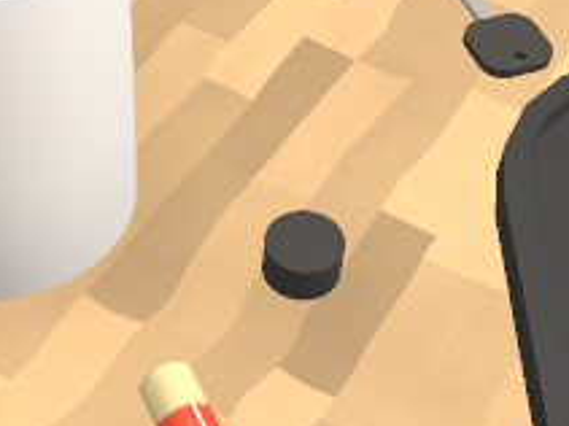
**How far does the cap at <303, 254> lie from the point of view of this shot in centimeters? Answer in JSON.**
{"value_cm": 30.3}

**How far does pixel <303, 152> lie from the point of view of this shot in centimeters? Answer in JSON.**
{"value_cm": 34.3}

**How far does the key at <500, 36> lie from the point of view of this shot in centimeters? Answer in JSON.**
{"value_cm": 37.5}

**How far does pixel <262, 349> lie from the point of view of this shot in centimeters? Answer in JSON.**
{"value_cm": 29.7}

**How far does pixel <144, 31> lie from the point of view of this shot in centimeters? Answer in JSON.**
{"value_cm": 37.1}

